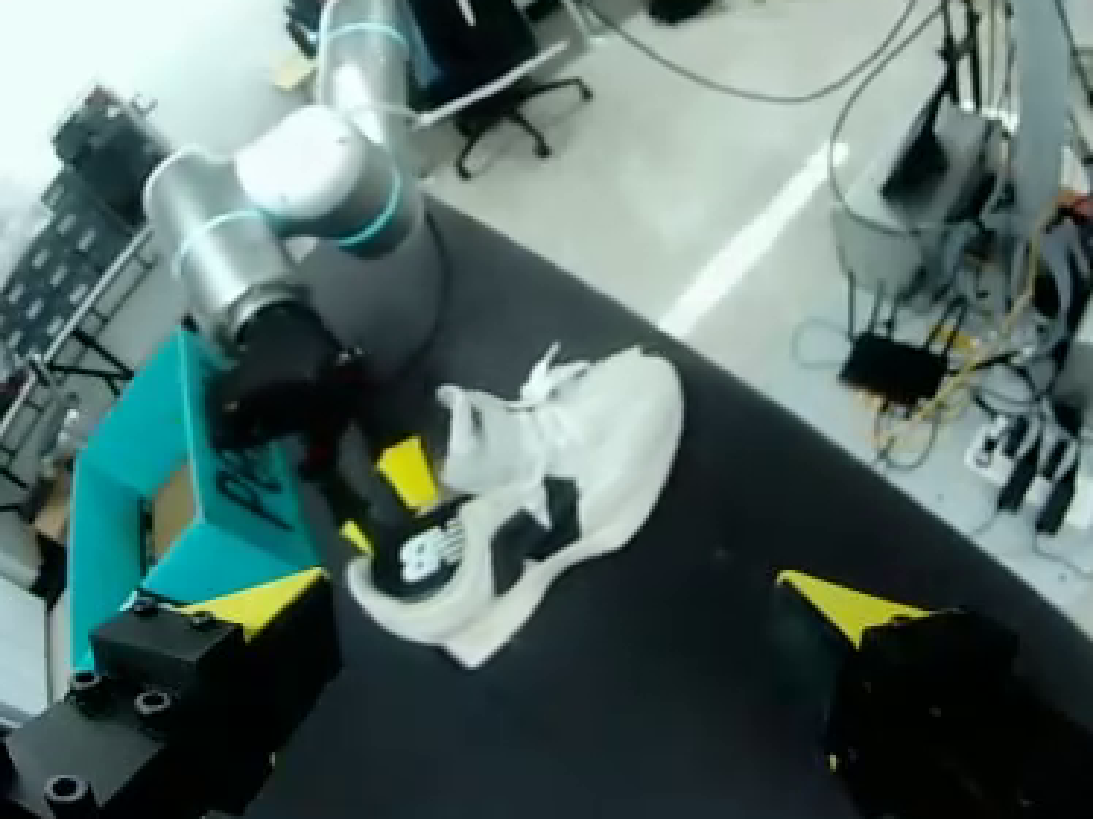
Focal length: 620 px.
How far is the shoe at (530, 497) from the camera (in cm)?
45.4
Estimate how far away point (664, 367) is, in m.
0.454
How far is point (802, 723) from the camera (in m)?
0.311
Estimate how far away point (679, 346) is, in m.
0.534
